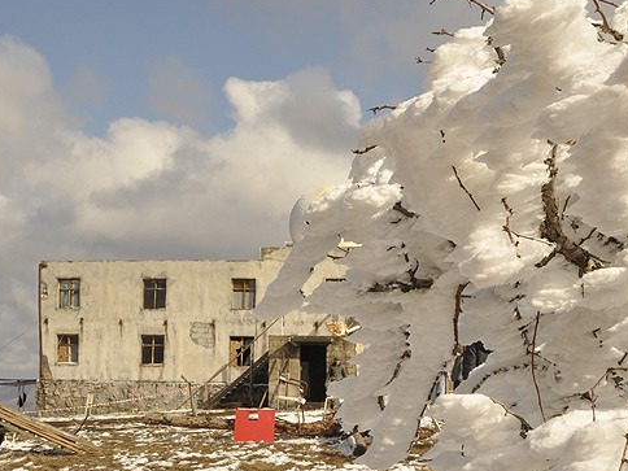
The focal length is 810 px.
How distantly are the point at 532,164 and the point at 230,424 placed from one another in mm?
20902

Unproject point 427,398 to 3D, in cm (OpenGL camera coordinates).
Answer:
(40, -58, -284)

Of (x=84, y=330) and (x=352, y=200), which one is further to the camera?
(x=84, y=330)

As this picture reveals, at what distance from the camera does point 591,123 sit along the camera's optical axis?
1.98 metres

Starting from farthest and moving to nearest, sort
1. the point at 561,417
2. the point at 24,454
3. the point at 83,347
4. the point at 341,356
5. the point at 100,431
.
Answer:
the point at 83,347, the point at 341,356, the point at 100,431, the point at 24,454, the point at 561,417

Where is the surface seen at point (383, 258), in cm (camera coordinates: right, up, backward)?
(24, -8, -282)

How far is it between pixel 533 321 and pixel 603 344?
0.26 metres

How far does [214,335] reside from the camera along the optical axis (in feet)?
113

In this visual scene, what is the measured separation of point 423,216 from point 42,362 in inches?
1400

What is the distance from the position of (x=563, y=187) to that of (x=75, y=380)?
3466 centimetres

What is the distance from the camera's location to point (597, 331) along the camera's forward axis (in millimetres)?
2673

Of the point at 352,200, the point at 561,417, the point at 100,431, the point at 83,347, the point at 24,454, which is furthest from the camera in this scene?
the point at 83,347

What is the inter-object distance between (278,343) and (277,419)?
8.86m

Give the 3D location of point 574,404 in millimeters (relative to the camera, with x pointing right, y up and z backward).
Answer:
(918, -596, -2805)

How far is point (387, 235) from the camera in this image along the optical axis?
2806mm

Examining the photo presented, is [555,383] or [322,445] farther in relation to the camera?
[322,445]

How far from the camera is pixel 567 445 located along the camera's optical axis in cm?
214

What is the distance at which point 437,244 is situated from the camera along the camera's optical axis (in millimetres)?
2775

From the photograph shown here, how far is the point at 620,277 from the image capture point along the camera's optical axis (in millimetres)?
2349

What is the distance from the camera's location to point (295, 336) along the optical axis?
101 feet

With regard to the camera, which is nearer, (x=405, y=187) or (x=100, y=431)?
(x=405, y=187)

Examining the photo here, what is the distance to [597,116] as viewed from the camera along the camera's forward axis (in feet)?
6.49

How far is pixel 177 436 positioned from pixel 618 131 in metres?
19.6
